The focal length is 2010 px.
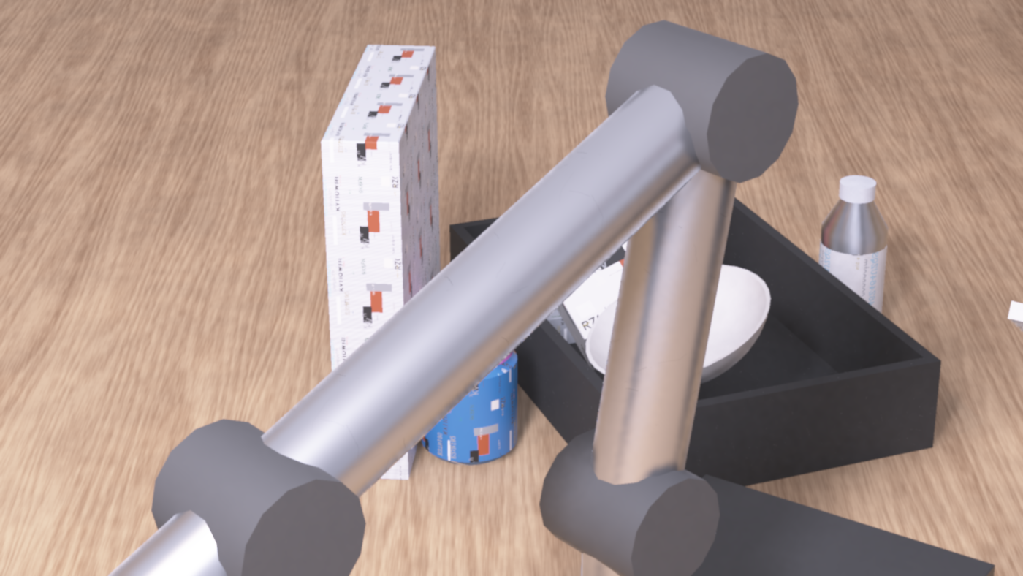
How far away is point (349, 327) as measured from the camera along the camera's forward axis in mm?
1457

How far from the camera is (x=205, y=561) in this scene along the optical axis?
2.974ft

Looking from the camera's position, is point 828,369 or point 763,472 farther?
point 828,369

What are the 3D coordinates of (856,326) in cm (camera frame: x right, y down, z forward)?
(27.7, 3.1, 161.4)

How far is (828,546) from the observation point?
133.6cm

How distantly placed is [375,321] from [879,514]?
1.282 ft

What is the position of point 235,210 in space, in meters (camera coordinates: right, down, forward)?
(-0.271, -0.076, 1.979)

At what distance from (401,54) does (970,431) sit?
532 mm

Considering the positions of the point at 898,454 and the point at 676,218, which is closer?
the point at 676,218

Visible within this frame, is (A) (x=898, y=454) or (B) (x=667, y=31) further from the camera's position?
(A) (x=898, y=454)

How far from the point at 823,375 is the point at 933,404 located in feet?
0.451

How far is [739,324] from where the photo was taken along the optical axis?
156.2cm

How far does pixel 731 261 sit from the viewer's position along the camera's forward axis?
5.961 ft

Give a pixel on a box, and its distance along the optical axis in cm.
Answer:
(381,197), 141.2 cm

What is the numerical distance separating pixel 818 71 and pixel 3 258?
3.230 feet

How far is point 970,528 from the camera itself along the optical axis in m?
1.444

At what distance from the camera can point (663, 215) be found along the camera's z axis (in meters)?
1.064

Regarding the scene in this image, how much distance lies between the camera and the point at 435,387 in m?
0.960
